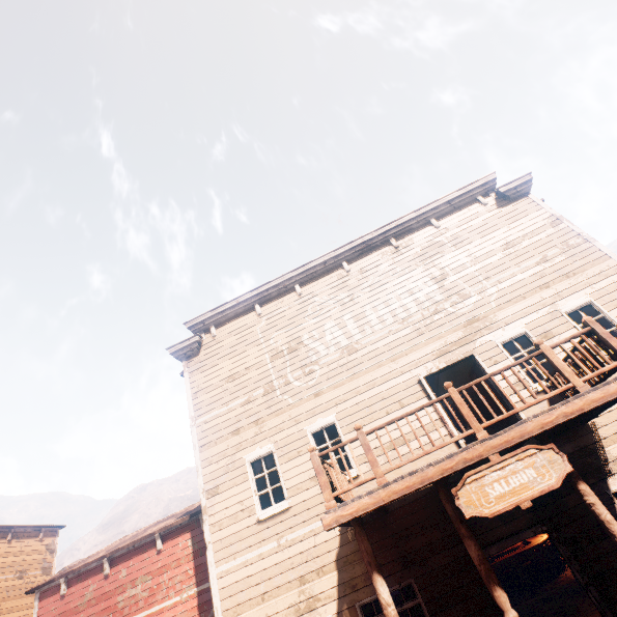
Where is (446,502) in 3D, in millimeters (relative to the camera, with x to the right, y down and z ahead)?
(2361, 3326, 5802)

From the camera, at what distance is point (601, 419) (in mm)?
8027

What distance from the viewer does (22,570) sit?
17.3 metres

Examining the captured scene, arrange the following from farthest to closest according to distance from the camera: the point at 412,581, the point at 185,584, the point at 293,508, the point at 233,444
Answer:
1. the point at 185,584
2. the point at 233,444
3. the point at 293,508
4. the point at 412,581

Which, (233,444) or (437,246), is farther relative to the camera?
(437,246)

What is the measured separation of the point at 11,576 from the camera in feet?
55.0

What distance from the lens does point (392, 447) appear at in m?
8.96

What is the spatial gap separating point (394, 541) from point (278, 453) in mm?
3620

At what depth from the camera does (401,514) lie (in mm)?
8150

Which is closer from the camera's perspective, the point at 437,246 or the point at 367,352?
the point at 367,352

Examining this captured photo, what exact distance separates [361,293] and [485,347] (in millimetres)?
4198

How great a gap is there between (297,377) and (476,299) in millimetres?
6181

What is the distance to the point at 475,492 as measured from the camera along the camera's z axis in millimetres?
5325

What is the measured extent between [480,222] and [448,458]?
9.24m

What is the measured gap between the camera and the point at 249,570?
8.44 m

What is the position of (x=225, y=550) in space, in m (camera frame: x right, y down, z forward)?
(-2.18, 6.32, 8.82)

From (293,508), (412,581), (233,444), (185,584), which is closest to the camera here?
(412,581)

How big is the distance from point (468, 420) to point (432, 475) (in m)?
1.16

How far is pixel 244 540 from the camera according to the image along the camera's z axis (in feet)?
28.9

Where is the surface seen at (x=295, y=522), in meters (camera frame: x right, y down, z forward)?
(-0.36, 5.51, 8.70)

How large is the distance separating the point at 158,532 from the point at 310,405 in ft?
25.4

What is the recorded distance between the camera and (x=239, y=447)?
33.2 feet
